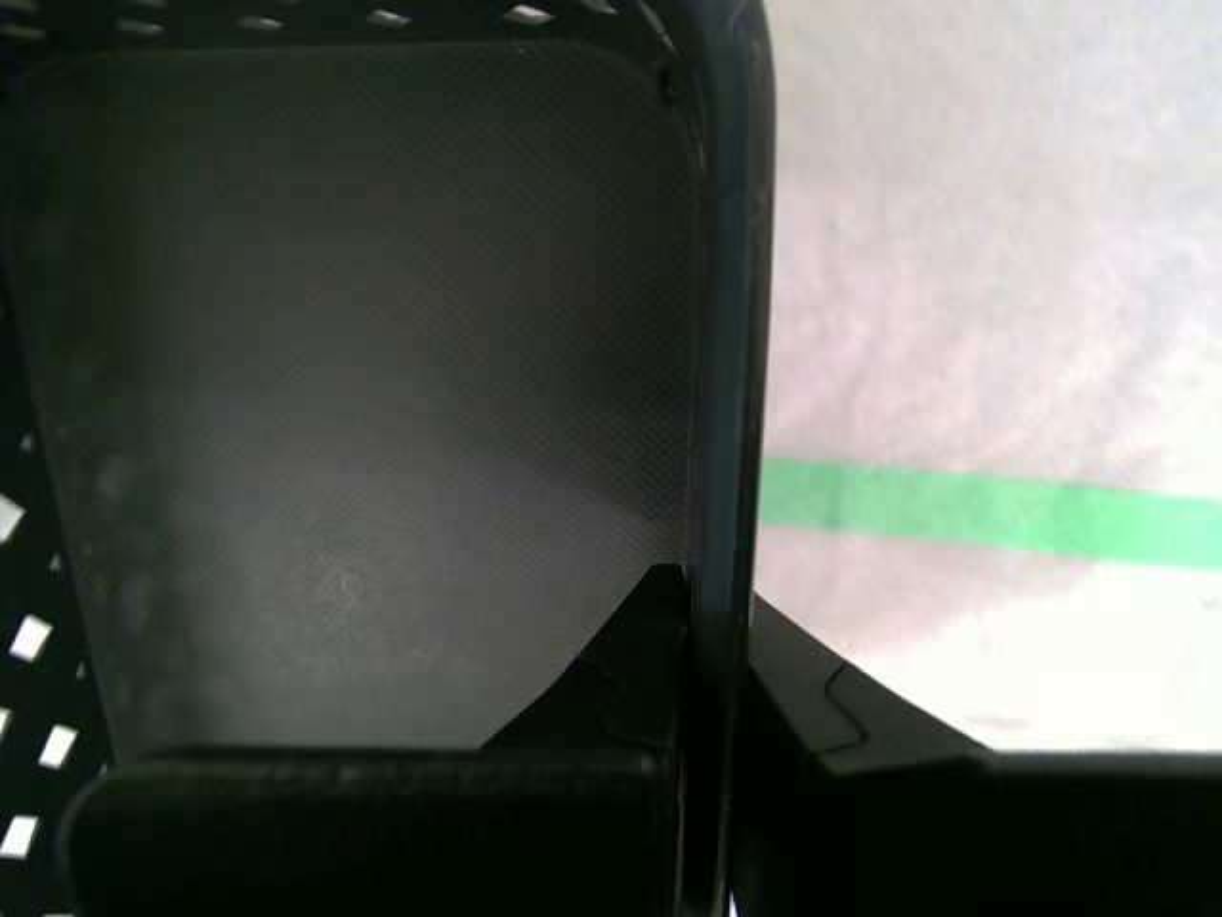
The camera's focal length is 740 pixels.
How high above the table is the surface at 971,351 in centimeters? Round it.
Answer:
0cm
